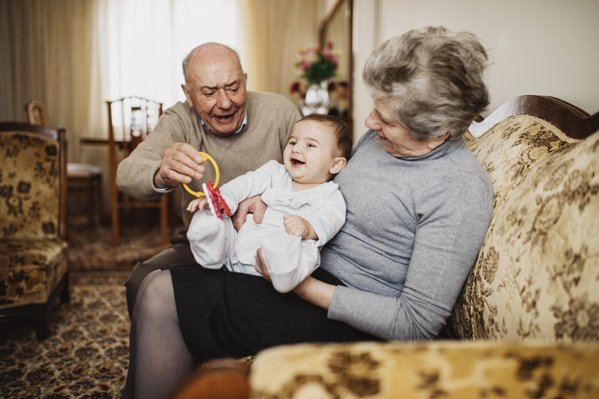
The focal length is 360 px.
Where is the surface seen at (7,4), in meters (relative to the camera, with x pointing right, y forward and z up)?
(-3.58, 4.45, 2.39)

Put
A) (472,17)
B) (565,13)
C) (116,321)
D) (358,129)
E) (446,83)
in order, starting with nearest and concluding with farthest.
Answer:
(446,83), (565,13), (472,17), (116,321), (358,129)

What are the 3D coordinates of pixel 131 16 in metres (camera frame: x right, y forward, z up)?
(-2.13, 4.61, 2.32)

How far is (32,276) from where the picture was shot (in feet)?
5.68

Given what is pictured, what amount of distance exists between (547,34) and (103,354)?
86.2 inches

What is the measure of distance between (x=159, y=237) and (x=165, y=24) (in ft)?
9.24

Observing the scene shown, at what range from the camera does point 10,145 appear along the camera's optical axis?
194 cm

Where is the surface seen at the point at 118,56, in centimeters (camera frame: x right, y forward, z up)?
(-230, 462, 183)

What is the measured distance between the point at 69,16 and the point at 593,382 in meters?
5.78

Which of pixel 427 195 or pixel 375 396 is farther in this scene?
pixel 427 195

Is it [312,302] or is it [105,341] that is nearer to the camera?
[312,302]

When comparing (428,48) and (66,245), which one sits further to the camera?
(66,245)

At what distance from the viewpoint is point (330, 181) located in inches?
45.8

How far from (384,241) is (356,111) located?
2802 millimetres

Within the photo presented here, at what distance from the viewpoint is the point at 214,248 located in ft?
3.01

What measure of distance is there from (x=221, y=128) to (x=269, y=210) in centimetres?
54

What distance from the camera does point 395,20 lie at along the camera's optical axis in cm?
264

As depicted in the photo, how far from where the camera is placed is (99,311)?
2.12 metres

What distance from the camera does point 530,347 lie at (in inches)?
17.8

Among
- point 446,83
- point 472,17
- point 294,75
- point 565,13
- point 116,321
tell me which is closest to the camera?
point 446,83

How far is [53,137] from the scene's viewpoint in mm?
2020

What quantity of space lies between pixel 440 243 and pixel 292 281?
0.35 m

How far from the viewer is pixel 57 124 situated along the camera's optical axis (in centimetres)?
463
